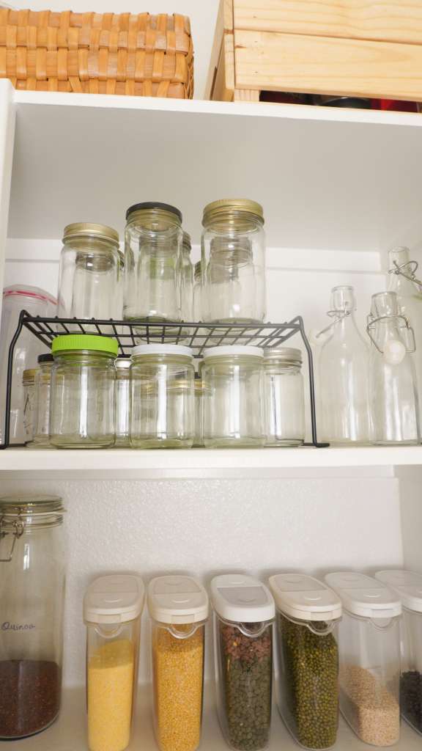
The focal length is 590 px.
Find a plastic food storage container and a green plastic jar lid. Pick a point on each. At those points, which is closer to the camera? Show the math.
Plastic food storage container: pixel (368, 657), depth ≈ 78.6 cm
Green plastic jar lid: pixel (85, 343), depth ≈ 68.6 cm
Compare the depths: 68.6 < 78.6
Closer: green plastic jar lid
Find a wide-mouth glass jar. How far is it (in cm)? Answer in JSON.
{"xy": [234, 262], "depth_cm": 77.7}
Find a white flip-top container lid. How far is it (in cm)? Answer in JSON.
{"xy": [364, 595], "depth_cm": 79.2}
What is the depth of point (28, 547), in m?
0.799
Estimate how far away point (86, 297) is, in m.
0.779
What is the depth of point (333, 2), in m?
0.744
